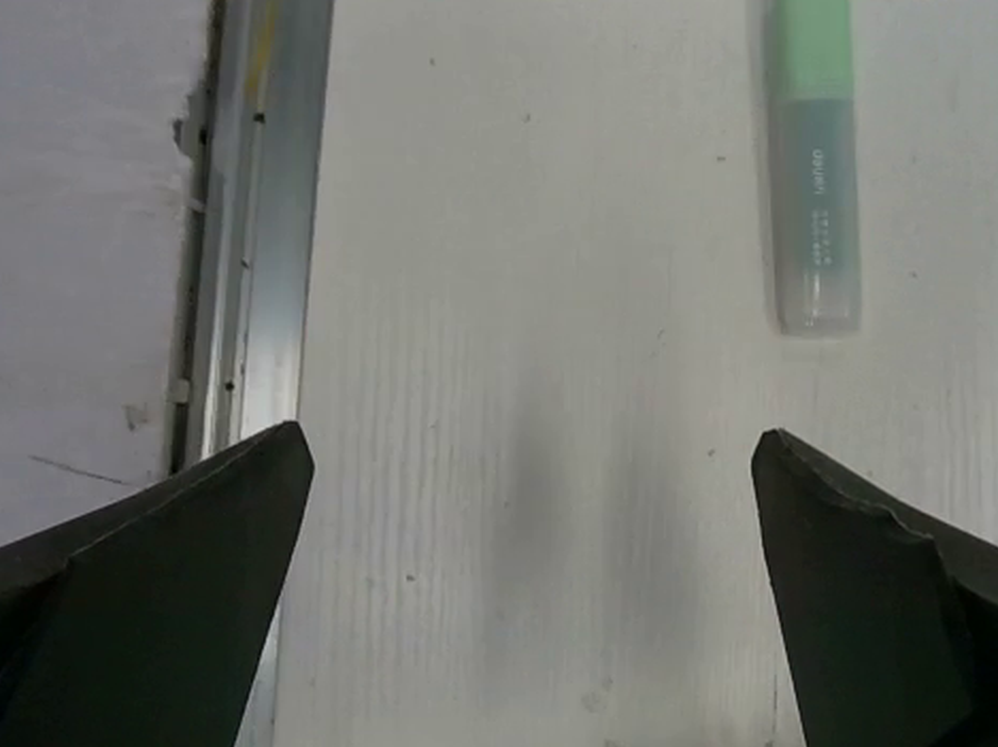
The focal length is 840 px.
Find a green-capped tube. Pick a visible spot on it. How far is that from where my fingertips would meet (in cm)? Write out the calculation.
Where the fingertips would meet: at (529, 448), depth ≈ 14.9 cm
Green-capped tube: at (811, 28), depth ≈ 25.8 cm
Forward = object depth - fingertip depth = 25.8 - 14.9 = 10.9 cm
Right of the fingertips ≈ 8.3 cm
Down from the fingertips ≈ -11.8 cm
Total distance = sqrt(forward^2 + right^2 + down^2) = sqrt(10.9^2 + 8.3^2 + (-11.8)^2) = 18.1 cm
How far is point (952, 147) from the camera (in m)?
0.268
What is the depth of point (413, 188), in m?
0.275
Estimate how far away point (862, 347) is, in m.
0.262
